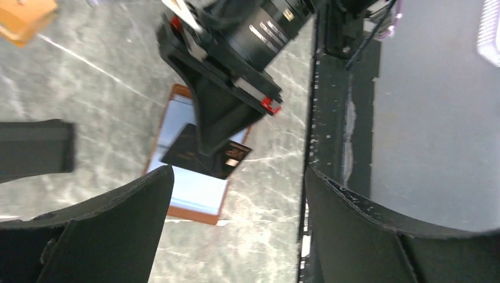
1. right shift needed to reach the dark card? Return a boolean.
False
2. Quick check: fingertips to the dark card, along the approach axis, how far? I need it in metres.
0.077
